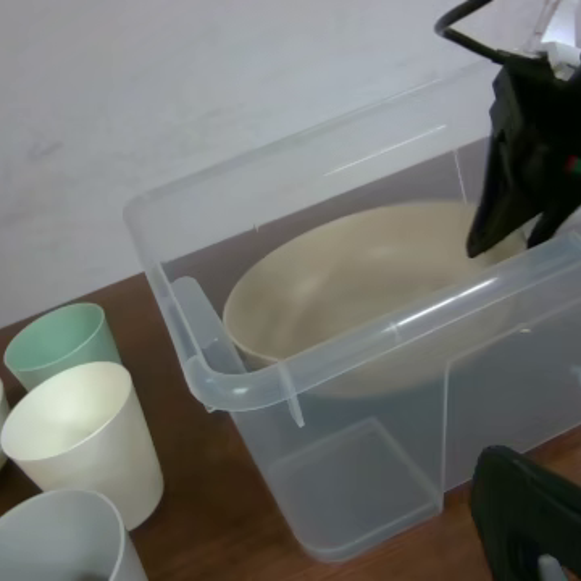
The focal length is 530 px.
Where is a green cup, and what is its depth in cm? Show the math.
Pixel: (58, 336)
Opposite edges: (4, 361), (109, 329)
Apparent size = √((109 - 4)² + (361 - 329)²) = 110 px
Physical size ≈ 8.2 cm
Distance from the camera = focal length · physical size / apparent size = 530 · 8.2 / 110 = 39.5 cm
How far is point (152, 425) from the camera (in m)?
0.39
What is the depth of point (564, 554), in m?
0.07
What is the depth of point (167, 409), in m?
0.40
